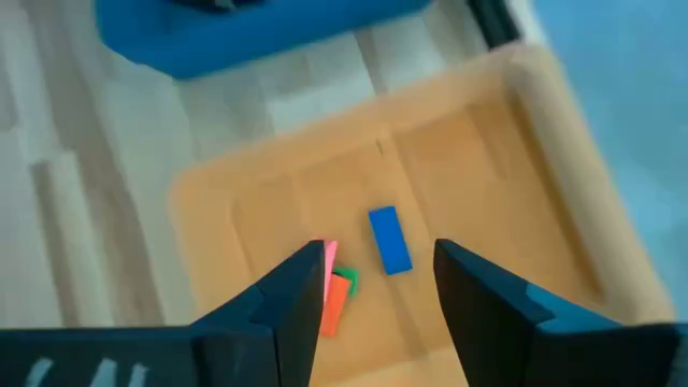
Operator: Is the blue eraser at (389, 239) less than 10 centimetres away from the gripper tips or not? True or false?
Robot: False
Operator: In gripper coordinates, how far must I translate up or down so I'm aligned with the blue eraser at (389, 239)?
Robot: 6.6 centimetres down
